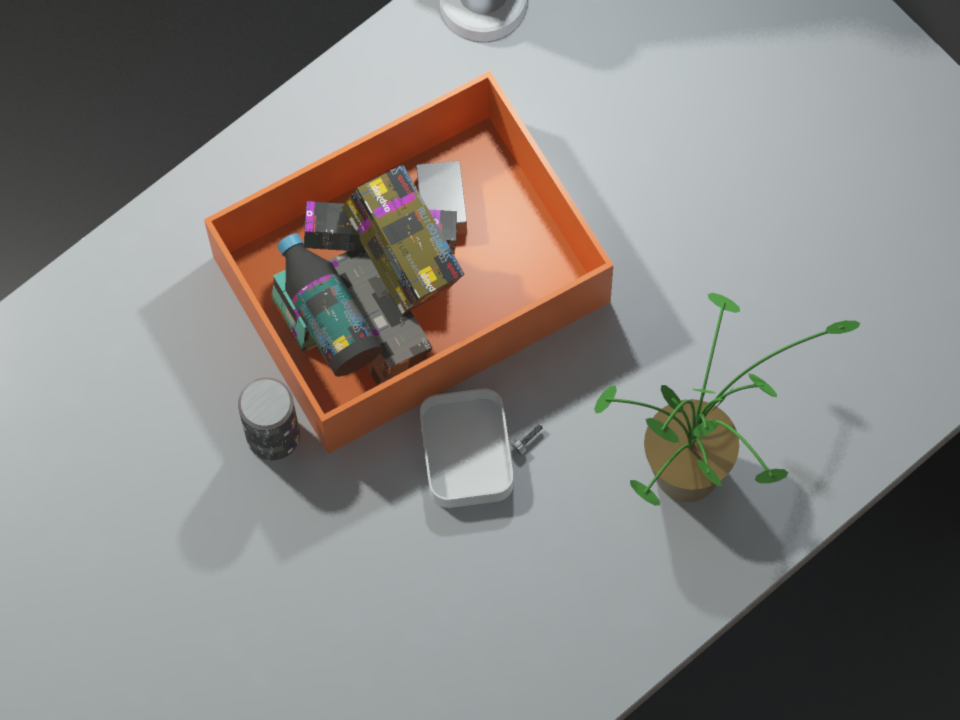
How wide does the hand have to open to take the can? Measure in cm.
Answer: About 6 cm.
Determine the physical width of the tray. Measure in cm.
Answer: Somewhere near 10 cm.
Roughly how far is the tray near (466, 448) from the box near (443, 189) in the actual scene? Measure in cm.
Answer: I get 33 cm.
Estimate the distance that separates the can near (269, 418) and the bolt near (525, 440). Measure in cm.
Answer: Close to 32 cm.
